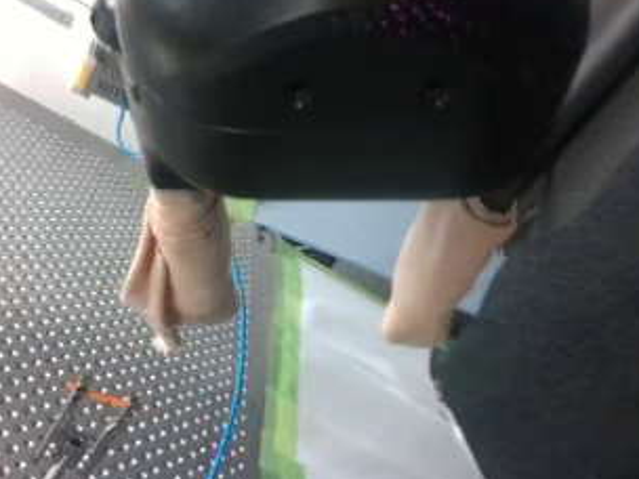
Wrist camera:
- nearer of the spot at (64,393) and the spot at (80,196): The spot at (64,393)
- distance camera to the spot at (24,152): 77.3 centimetres
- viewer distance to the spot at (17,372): 51.1 centimetres
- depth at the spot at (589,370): 79.0 centimetres
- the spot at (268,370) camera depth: 72.1 centimetres
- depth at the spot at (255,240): 96.1 centimetres
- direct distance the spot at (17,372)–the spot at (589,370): 63.9 centimetres
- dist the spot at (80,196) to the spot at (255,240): 27.8 centimetres
